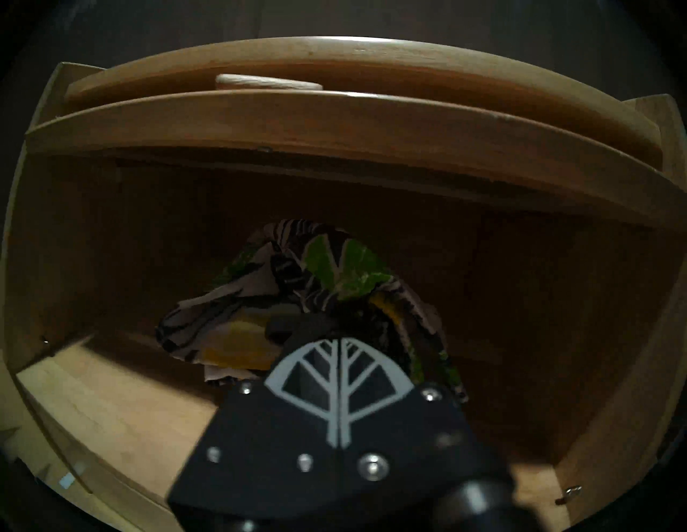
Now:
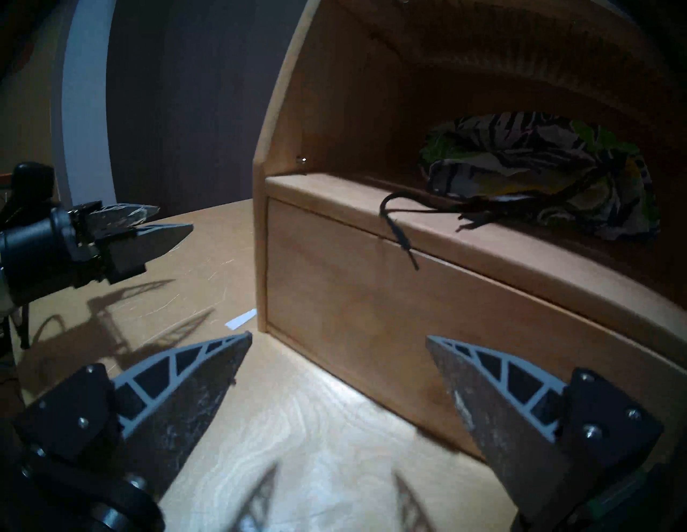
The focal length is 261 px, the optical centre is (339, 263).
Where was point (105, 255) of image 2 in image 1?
out of view
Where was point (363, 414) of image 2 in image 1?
out of view
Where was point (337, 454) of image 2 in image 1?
out of view
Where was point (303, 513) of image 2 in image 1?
out of view
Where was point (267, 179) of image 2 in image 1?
[16, 376]
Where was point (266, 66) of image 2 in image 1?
hidden
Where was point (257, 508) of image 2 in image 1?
out of view
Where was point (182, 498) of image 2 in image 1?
out of view
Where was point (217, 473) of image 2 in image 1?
out of view
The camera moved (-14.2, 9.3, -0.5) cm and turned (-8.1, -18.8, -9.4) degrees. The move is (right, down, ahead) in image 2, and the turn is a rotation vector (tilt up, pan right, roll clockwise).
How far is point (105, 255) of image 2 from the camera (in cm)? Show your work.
In image 1: out of view, so can't triangulate
Depth ≈ 17.7 cm
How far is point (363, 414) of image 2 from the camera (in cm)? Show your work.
In image 1: out of view, so can't triangulate
Depth ≈ 22.1 cm
